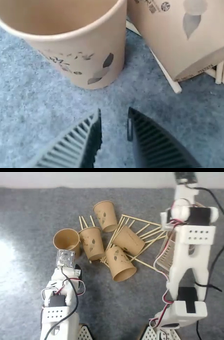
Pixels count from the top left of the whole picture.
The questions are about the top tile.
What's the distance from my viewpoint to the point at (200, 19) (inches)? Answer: Close to 5in.
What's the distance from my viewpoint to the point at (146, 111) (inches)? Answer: Close to 6in.
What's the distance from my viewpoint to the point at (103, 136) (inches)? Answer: Close to 6in.
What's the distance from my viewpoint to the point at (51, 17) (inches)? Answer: Close to 6in.
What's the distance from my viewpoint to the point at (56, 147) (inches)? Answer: Close to 4in.
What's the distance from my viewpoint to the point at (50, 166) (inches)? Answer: Close to 3in.
